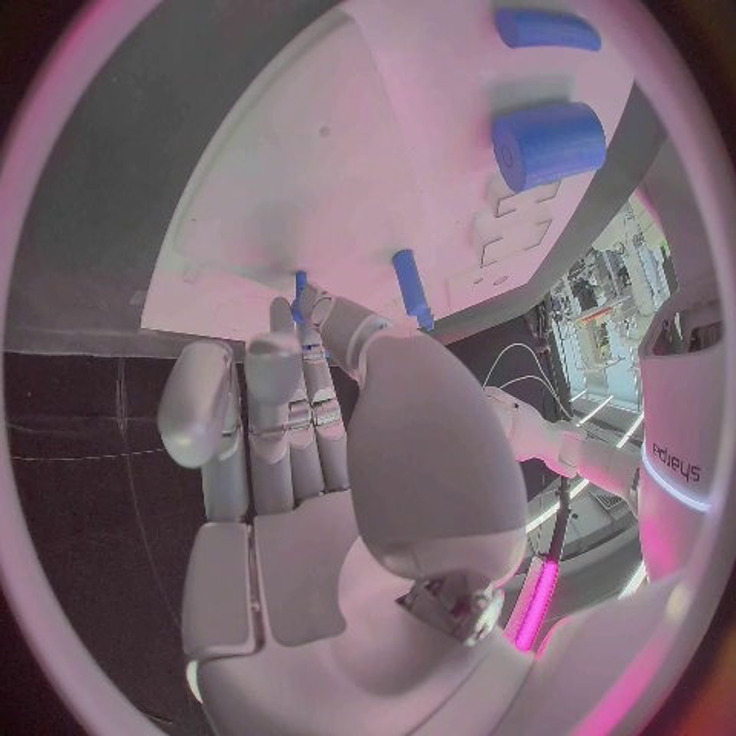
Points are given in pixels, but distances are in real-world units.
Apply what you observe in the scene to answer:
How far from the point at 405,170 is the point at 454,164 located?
0.101ft

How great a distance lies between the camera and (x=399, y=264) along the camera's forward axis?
0.468 feet

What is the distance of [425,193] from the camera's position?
10.8 cm

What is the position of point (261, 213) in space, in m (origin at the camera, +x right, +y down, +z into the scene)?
(-0.052, -0.064, 0.090)

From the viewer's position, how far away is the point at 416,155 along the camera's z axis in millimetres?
84

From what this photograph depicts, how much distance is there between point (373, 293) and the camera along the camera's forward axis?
8.07 inches

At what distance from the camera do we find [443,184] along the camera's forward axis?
0.10 m

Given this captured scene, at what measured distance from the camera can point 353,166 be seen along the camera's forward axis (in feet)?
0.27

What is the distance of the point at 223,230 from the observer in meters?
0.09

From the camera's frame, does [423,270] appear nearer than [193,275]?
No

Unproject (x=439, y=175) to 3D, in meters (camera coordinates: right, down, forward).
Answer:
(0.046, -0.090, 0.096)

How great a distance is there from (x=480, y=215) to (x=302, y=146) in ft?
0.46

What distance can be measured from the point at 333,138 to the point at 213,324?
0.578ft

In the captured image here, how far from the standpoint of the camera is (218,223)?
0.08 m

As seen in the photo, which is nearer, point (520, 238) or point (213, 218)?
point (213, 218)

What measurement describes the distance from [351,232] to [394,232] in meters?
0.03

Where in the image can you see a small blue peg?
(301, 285)
